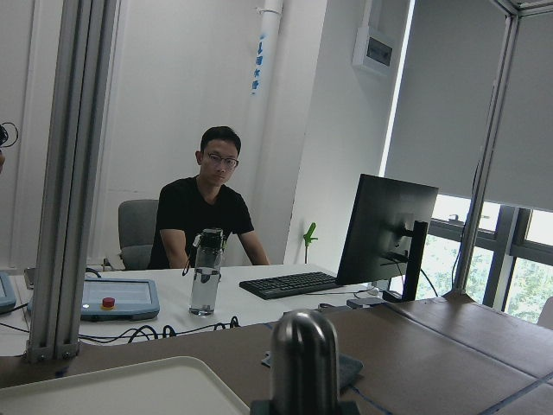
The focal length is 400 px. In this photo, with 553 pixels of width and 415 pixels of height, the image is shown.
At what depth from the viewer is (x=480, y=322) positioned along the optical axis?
1.087 m

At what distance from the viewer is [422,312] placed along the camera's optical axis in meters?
1.092

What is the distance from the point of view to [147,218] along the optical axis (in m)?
2.159

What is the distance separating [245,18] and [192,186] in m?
1.582

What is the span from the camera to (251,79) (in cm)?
291.7

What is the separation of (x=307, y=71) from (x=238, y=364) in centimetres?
215.4

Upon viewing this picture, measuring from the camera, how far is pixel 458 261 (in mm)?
1319

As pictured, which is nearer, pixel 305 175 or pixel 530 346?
pixel 530 346

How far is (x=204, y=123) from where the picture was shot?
2.766m

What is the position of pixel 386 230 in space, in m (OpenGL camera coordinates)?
(0.336, -0.063, -1.230)

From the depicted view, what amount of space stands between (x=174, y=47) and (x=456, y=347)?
240.3 cm

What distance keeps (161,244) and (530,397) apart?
57.07 inches

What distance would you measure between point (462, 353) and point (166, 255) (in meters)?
1.267

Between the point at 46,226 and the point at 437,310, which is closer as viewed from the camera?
the point at 46,226

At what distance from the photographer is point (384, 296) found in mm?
1493

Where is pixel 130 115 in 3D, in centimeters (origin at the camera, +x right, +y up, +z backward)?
(-90.3, 58.3, -248.4)

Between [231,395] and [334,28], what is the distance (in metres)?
2.410

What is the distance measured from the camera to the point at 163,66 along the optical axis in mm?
2552

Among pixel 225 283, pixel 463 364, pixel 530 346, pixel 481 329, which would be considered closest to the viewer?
pixel 463 364

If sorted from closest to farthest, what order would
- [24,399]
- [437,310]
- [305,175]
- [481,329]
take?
1. [24,399]
2. [481,329]
3. [437,310]
4. [305,175]

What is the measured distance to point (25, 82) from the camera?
2147mm

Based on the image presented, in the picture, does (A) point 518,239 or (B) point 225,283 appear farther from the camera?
(A) point 518,239

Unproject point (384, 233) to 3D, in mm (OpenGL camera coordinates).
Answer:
(325, -70, -1221)
